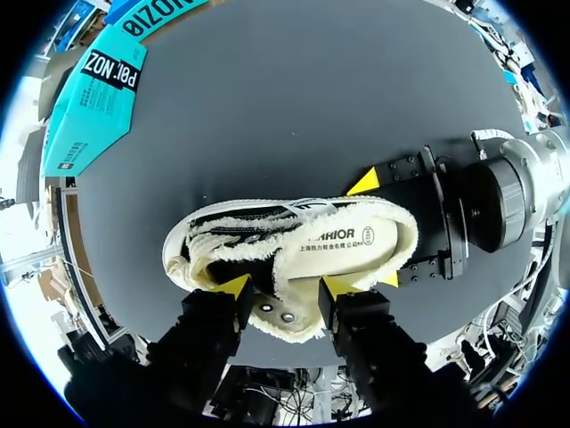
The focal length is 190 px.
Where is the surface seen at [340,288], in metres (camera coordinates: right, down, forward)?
(0.028, 0.042, 0.091)

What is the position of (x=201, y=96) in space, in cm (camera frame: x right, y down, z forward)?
(-11.4, -15.1, 20.1)

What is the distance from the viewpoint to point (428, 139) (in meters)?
0.165

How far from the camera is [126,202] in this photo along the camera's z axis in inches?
9.32

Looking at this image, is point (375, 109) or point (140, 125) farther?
point (140, 125)

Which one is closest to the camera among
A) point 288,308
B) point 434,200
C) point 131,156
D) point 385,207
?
point 288,308

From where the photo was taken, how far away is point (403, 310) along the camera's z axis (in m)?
0.185

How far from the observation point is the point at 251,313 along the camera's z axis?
108 millimetres

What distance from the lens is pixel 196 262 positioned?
128 mm

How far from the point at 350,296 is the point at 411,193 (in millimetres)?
151

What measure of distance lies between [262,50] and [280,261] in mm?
257

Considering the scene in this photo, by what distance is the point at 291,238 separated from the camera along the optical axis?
0.105m

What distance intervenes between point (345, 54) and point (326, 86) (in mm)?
62

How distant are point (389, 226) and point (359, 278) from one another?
2.13 inches

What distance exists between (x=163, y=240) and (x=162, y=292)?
0.099 meters

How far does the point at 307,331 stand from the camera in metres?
0.102

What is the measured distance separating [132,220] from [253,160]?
0.237 m

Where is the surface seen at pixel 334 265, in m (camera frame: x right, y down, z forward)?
(0.043, 0.051, 0.164)

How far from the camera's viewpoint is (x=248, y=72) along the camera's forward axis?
18.9cm

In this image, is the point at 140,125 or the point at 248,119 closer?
the point at 248,119

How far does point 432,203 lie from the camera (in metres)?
0.168

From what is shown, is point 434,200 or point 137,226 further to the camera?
point 137,226

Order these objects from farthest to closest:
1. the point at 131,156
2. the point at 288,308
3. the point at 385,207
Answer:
the point at 131,156, the point at 385,207, the point at 288,308
